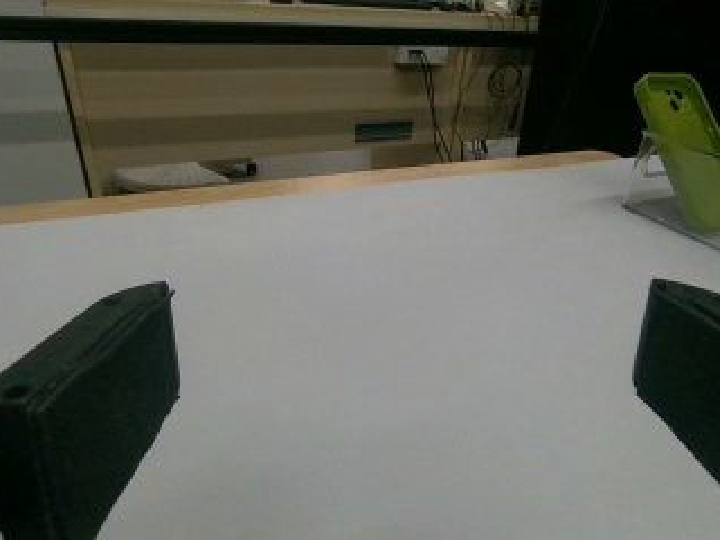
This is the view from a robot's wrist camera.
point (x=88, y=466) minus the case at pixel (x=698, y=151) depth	-33 cm
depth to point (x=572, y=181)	54 cm
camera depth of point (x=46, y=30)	88 cm
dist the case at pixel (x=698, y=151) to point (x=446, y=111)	137 cm
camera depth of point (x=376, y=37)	115 cm
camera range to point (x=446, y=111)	169 cm
